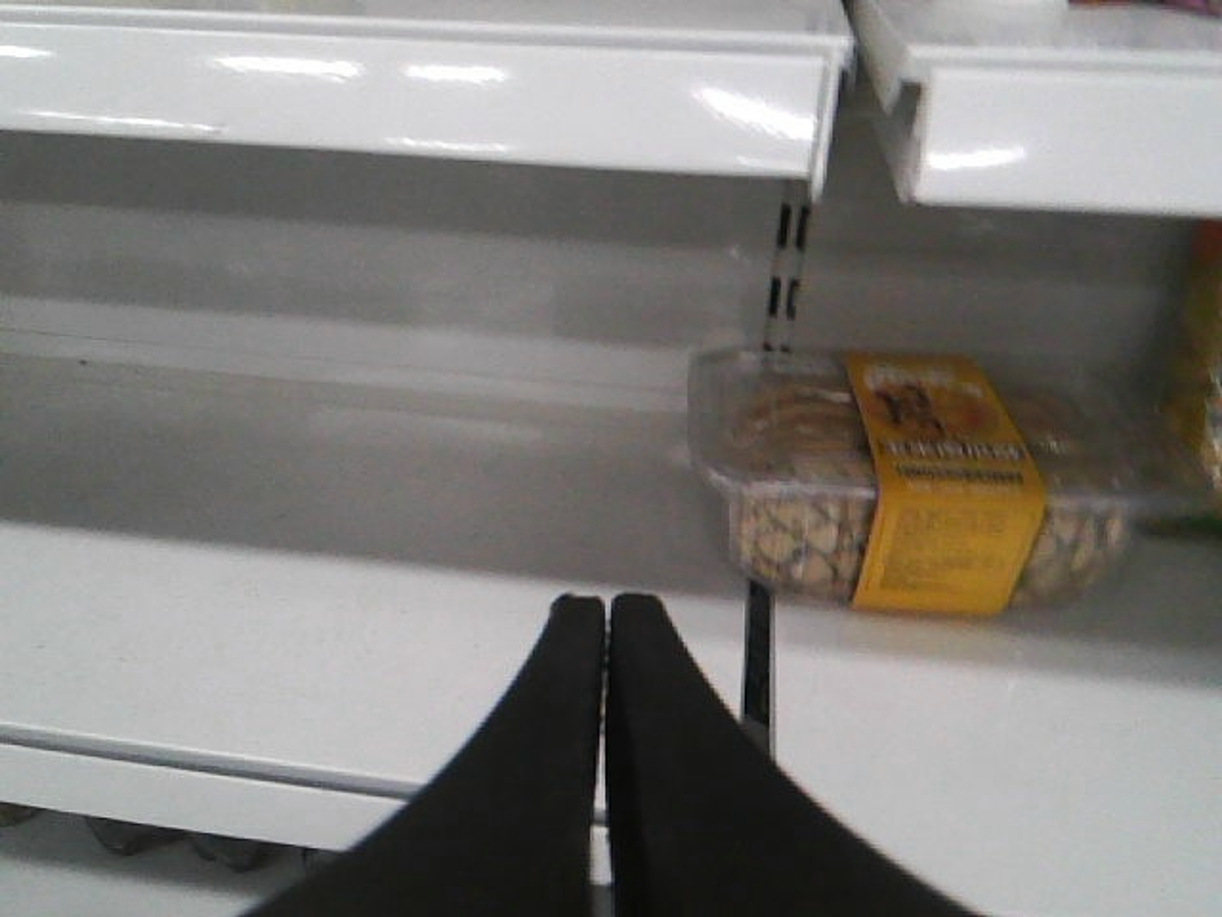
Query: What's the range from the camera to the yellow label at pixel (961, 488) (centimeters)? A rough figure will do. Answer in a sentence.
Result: In this image, the depth of the yellow label at pixel (961, 488) is roughly 42cm.
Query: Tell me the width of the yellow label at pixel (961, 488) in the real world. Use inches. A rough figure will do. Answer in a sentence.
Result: From the image, the width of the yellow label at pixel (961, 488) is estimated at 3in.
